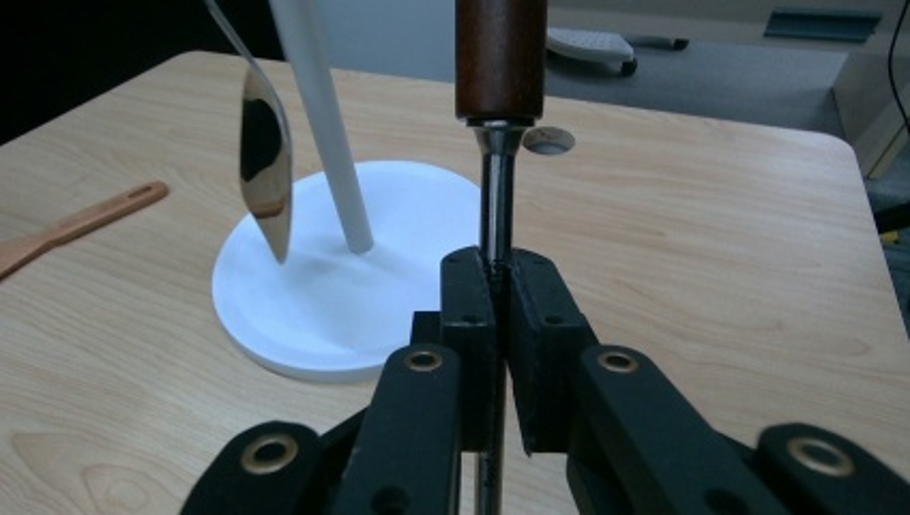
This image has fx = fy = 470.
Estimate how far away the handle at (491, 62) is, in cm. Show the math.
Actual size ≈ 1.7 cm
Edges: (458, 62), (544, 62)
Size in the image = 544 − 458 = 86 px
Depth = focal length × actual size / size in the image = 470 × 1.7 / 86 = 9.3 cm
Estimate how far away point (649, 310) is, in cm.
29.1
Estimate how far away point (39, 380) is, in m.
0.284
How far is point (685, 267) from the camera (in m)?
0.313
